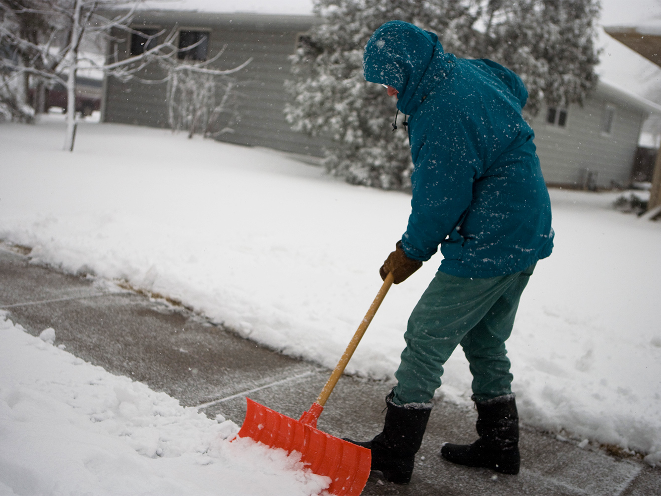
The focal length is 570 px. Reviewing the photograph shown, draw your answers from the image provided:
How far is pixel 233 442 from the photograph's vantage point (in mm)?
2204

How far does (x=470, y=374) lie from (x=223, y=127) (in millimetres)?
13807

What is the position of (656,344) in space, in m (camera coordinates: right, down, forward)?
(2.24, 0.67, 3.88)

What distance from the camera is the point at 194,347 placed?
10.9ft

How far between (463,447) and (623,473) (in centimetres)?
68

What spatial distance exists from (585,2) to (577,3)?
30 cm

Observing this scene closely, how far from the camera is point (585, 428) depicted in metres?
2.69

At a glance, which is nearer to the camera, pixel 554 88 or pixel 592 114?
pixel 554 88

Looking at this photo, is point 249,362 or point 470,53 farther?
point 470,53

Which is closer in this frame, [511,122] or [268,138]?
[511,122]

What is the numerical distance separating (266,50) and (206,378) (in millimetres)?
13412

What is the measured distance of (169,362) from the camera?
3.06 m

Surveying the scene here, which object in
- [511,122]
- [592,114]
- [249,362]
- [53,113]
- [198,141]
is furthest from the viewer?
[53,113]

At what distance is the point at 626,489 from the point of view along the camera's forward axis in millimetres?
2284

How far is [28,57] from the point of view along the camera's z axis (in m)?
13.8

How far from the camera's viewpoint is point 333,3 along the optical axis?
1142 centimetres

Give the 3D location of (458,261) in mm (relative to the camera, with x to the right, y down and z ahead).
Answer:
(458, 47, 2030)

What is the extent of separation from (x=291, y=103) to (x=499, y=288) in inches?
506

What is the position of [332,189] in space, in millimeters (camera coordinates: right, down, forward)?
(45, -1058, 10320)

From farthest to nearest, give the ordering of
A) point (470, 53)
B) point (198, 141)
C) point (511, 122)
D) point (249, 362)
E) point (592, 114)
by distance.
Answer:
point (592, 114), point (198, 141), point (470, 53), point (249, 362), point (511, 122)

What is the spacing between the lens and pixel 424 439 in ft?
8.58

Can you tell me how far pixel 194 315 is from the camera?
3.85m

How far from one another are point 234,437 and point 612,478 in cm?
157
